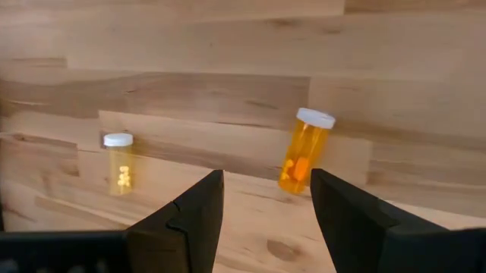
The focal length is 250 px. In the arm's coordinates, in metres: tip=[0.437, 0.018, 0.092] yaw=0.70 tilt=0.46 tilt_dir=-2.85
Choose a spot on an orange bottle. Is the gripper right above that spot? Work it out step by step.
Orange bottle: at (304, 152)
Where the gripper would land: (307, 143)
Offset right in the image ≈ -0.002 m
Offset up in the image ≈ -0.007 m
Image right, in the arm's axes = (cos(yaw), sin(yaw)) = (cos(0.70), sin(0.70)) = (0.765, 0.644)
Image up, in the arm's axes = (-sin(yaw), cos(yaw)) = (-0.644, 0.765)
Move = offset right · image right + offset up · image up = -0.002 · (0.765, 0.644) + (-0.007) · (-0.644, 0.765) = (0.003, -0.007) m
New position = tip + move = (0.437, 0.018) + (0.003, -0.007) = (0.440, 0.011) m
Length of the move = √(0.003² + (-0.007)²) = 0.008 m
Lined up (within 0.02 m)? 0.008 < 0.02, so yes
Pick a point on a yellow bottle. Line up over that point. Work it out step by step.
Yellow bottle: at (118, 161)
Where the gripper would land: (307, 143)
Offset right in the image ≈ -0.198 m
Offset up in the image ≈ -0.037 m
Image right, in the arm's axes = (cos(yaw), sin(yaw)) = (cos(0.70), sin(0.70)) = (0.765, 0.644)
Image up, in the arm's axes = (-sin(yaw), cos(yaw)) = (-0.644, 0.765)
Move = offset right · image right + offset up · image up = -0.198 · (0.765, 0.644) + (-0.037) · (-0.644, 0.765) = (-0.128, -0.156) m
New position = tip + move = (0.437, 0.018) + (-0.128, -0.156) = (0.309, -0.138) m
Length of the move = √((-0.128)² + (-0.156)²) = 0.202 m
Lined up before moving (within 0.02 m)? 0.202 ≥ 0.02, so no
